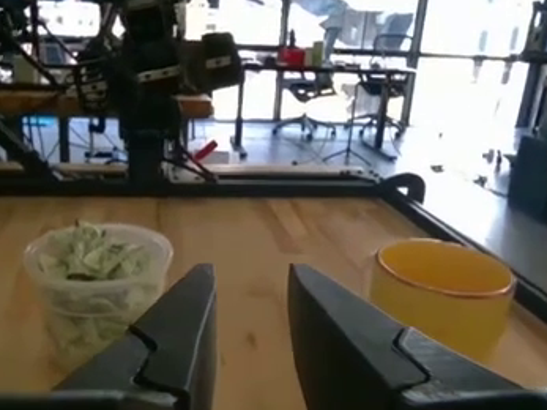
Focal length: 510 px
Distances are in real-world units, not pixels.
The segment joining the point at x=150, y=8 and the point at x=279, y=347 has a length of 38.2cm.
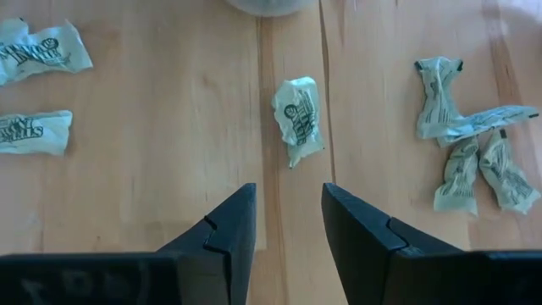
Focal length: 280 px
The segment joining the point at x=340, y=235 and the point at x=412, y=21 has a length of 17.4cm.
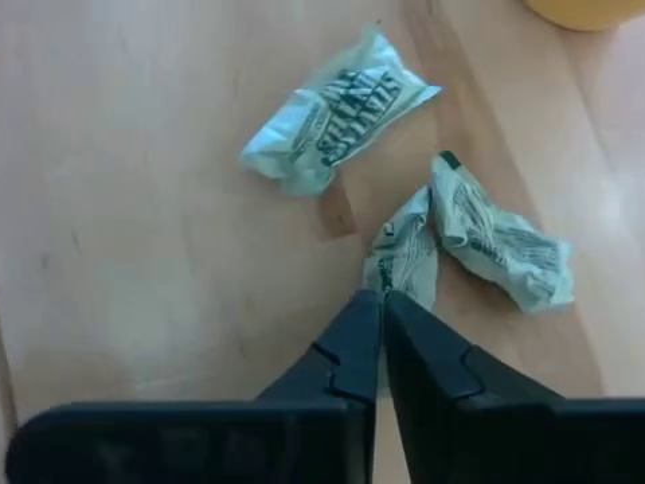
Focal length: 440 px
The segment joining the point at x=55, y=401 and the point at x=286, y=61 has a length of 10.1cm.
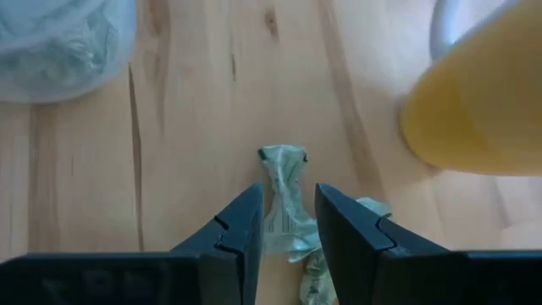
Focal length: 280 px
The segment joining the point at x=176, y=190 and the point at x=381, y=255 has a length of 10.5cm.
